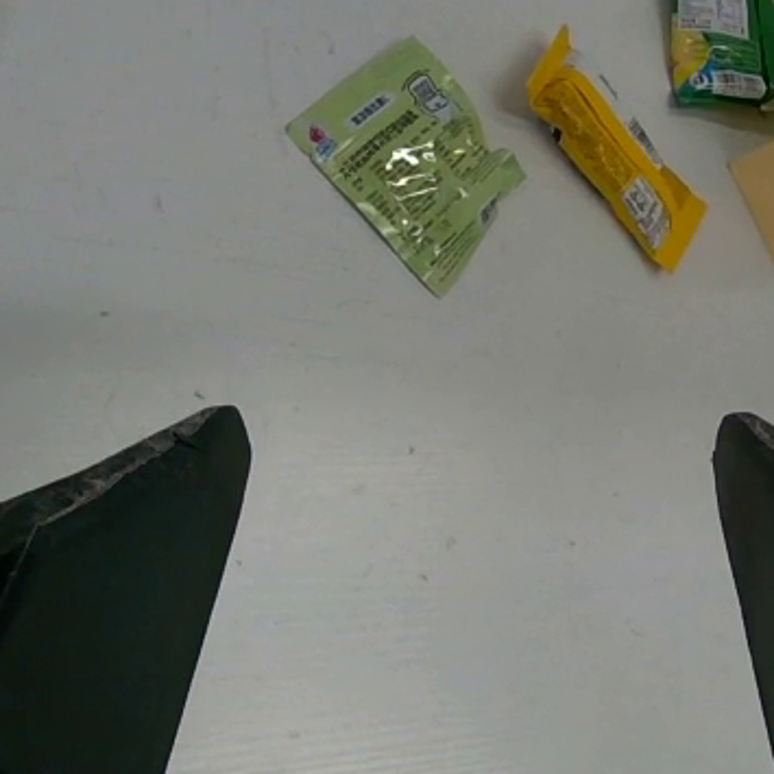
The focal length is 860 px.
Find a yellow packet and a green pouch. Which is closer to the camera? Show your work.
Yellow packet: pixel (607, 144), depth ≈ 46.3 cm
Green pouch: pixel (395, 138), depth ≈ 41.0 cm
Comparison: 41.0 < 46.3
Closer: green pouch
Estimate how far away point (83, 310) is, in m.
0.325
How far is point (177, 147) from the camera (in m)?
0.362
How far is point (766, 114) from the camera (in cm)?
58.8
